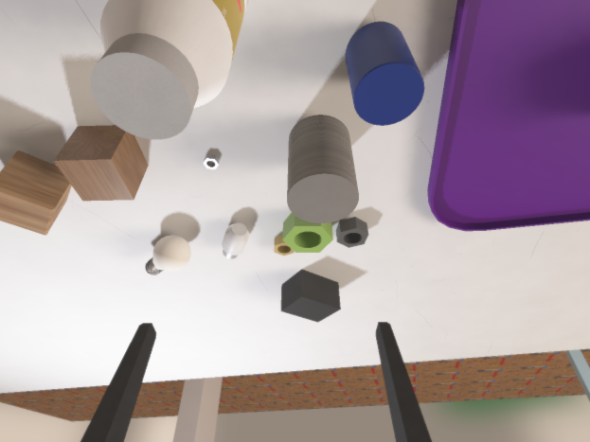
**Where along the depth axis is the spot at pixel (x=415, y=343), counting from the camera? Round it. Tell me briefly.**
The spot at pixel (x=415, y=343) sits about 54 centimeters away.

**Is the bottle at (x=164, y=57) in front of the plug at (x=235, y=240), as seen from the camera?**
yes

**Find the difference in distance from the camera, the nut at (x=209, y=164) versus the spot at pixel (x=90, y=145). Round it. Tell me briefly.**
The gap is 4 centimeters.

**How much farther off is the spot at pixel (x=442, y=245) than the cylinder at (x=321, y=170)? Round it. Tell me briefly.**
By about 15 centimeters.

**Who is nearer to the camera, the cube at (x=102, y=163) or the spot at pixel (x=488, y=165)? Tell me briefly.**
The cube at (x=102, y=163) is closest.

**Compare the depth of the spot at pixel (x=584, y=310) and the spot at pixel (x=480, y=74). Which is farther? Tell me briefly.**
The spot at pixel (x=584, y=310) is deeper.

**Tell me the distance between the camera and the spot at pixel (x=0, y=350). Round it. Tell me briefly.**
Its depth is about 58 centimeters.

